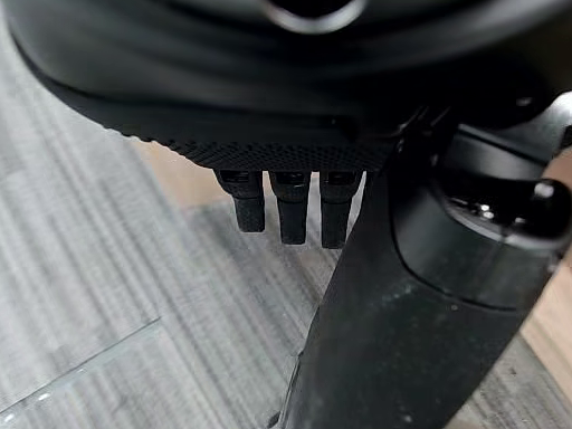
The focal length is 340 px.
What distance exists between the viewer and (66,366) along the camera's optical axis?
1.843 ft

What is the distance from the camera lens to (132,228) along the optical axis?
618mm

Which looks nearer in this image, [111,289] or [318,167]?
[318,167]

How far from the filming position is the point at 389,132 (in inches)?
2.47

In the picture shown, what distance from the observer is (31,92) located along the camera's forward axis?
688 millimetres

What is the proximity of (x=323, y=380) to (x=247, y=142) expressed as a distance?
0.061 meters

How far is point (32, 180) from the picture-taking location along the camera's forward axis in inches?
25.22

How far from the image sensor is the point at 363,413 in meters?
0.079

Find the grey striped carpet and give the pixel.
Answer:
(67, 280)

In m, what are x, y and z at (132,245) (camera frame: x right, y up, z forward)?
(-0.263, -0.053, 0.611)

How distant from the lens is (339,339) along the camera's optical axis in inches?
3.08

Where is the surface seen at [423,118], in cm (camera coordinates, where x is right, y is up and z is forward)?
(2.5, 1.7, 5.9)

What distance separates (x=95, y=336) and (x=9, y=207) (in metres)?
0.272

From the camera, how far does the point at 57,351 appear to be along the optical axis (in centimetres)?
56.8

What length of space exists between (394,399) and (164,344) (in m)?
0.571

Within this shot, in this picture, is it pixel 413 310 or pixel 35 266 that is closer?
pixel 413 310

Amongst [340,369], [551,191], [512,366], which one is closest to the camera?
[551,191]
